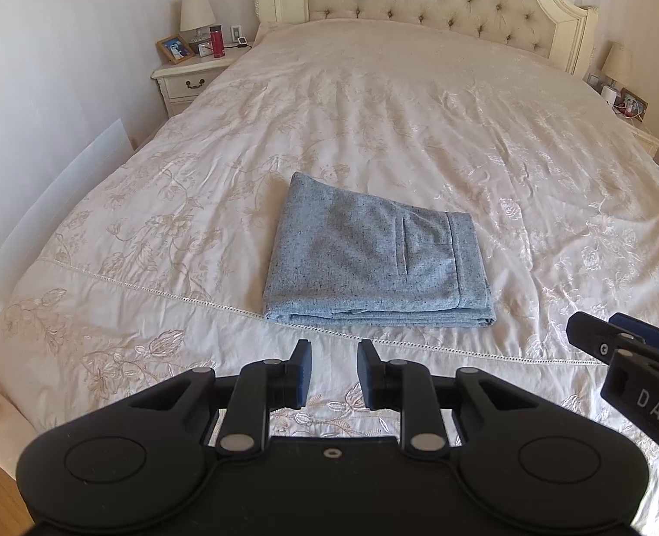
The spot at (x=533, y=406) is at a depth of 7 cm.
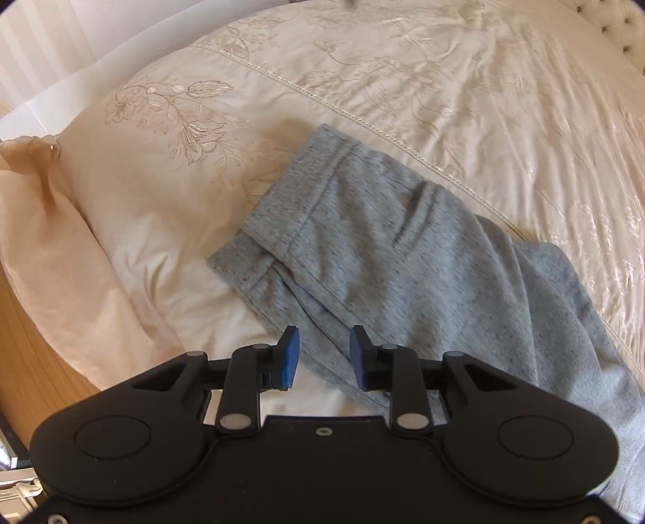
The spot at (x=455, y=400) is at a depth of 7 cm.
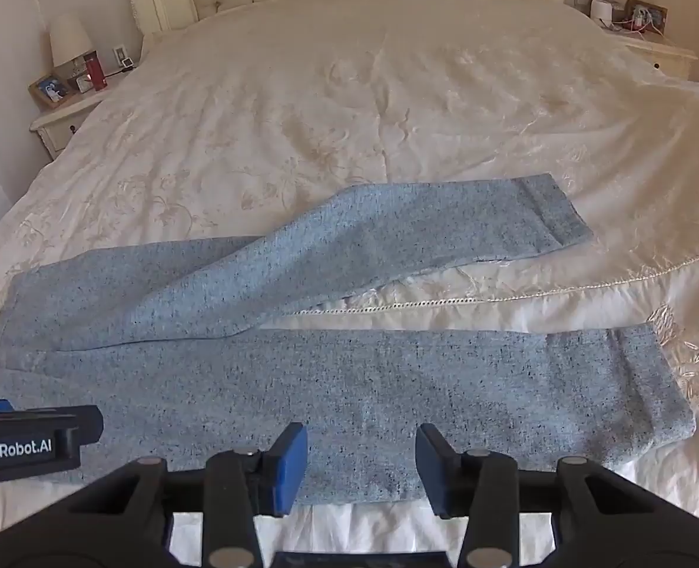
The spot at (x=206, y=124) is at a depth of 89 cm.
